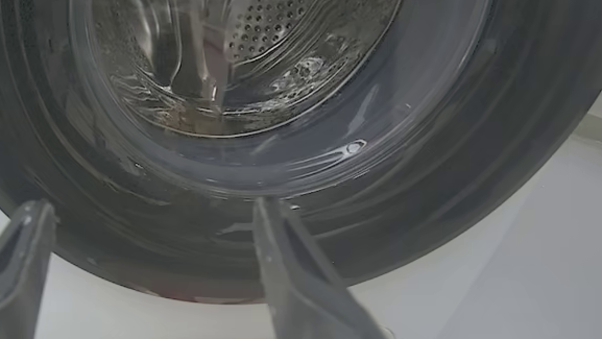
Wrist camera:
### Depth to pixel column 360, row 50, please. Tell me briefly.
47.7 centimetres, roughly.

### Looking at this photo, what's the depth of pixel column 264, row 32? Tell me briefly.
I'd estimate 43.9 centimetres.

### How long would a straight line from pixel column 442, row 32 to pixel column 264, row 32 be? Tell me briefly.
That's roughly 14.1 centimetres.

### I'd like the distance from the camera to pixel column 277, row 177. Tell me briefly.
Estimated at 47.5 centimetres.

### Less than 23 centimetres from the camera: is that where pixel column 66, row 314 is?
No

